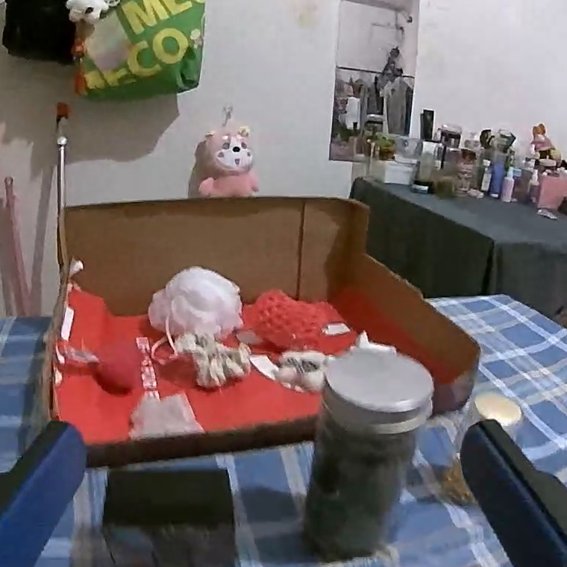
Which way could the white scrunchie slide in the image and risk hitting the grey lid, right or left?
Answer:
right
Using a depth slice that isolates whichever of the white scrunchie and the black block at column 171, row 522 is nearer, would the slice exclude the black block at column 171, row 522?
Answer:
no
If someone wrongly assumed the black block at column 171, row 522 and the white scrunchie were equally far from the camera, would they underestimate or overestimate how big the black block at column 171, row 522 is compared with the white scrunchie?
Answer:
overestimate
Suppose the frame gets spun around a half turn. Would the white scrunchie then be to the left or right of the grey lid?
Answer:
right
Between the cardboard box at column 421, row 306 and the image centre, which has the larger pixel x-coordinate, the object or the centre?
Answer:
the object
